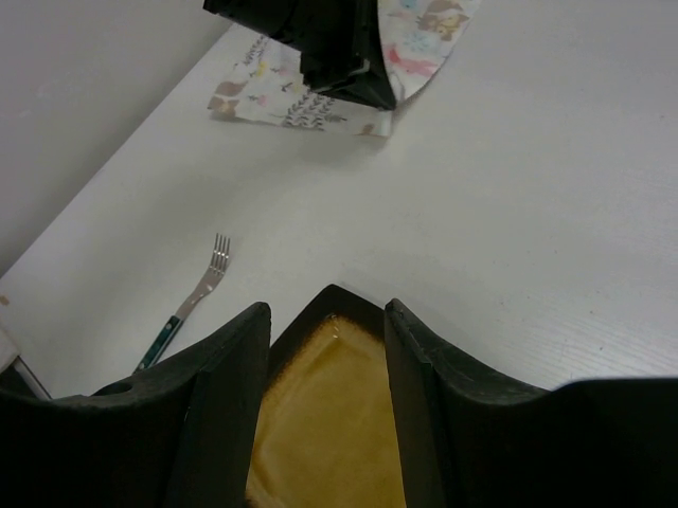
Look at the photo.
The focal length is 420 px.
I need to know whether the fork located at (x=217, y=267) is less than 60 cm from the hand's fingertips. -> yes
